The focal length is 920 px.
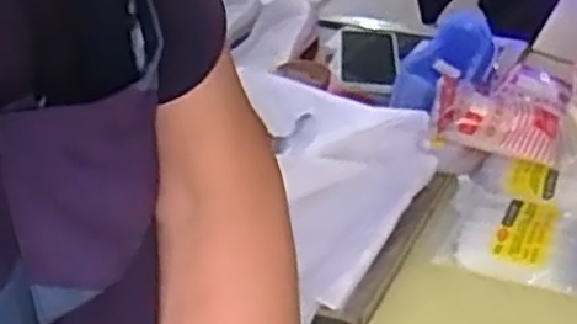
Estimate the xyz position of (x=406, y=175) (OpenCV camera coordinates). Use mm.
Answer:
(124, 14, 959)

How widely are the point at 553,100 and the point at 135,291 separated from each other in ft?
2.658

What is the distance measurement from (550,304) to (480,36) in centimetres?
44.9

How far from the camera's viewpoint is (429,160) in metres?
0.990

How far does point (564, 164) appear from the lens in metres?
0.972

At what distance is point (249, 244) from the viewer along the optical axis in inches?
16.31

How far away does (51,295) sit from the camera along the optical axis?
32.1cm

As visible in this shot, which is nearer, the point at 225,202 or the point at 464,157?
the point at 225,202

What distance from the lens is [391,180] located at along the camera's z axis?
0.946 meters

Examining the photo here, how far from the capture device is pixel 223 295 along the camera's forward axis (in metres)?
0.410

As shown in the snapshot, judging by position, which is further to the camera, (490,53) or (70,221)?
(490,53)

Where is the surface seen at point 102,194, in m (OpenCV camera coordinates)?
(-0.064, 0.011, 0.318)

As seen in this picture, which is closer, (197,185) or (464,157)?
(197,185)

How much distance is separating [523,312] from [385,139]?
0.243 m

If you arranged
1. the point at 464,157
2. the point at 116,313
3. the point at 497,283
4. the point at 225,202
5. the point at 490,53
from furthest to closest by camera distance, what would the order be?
1. the point at 490,53
2. the point at 464,157
3. the point at 497,283
4. the point at 225,202
5. the point at 116,313

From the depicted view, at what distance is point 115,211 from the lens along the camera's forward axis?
33.1 centimetres

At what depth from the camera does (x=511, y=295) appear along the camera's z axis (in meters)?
0.859

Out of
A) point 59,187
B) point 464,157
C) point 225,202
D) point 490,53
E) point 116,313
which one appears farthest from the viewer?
point 490,53

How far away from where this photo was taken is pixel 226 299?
41.0 centimetres

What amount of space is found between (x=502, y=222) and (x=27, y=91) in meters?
0.701

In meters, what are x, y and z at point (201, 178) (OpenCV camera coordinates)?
(-0.038, 0.007, 0.406)

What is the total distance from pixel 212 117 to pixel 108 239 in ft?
0.272

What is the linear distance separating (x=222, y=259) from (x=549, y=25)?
104.7 centimetres
